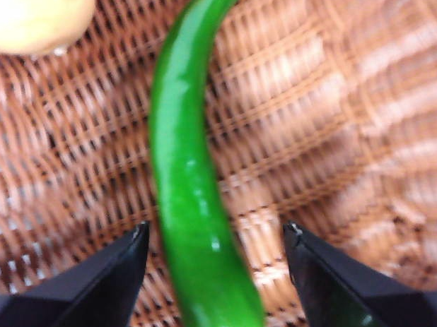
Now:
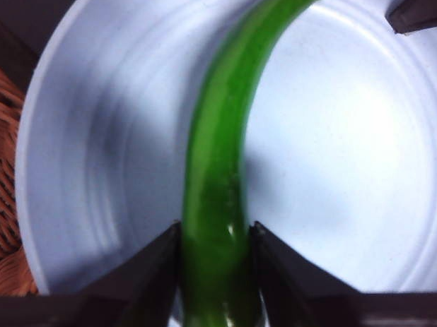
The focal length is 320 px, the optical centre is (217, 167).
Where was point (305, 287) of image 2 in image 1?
on the gripper
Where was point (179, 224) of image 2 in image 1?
on the gripper
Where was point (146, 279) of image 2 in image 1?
on the gripper
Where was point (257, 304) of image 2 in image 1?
on the gripper
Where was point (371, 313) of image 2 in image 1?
on the gripper
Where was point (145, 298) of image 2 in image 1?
on the gripper
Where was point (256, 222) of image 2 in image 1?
on the gripper
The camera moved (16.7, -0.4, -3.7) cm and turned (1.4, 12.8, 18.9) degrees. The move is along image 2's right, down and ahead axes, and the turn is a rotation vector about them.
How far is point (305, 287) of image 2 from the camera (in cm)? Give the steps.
In image 1: it moves with the camera, so can't triangulate
Depth ≈ 8.1 cm
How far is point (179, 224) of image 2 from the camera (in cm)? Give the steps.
In image 1: it moves with the camera, so can't triangulate
Depth ≈ 12.6 cm
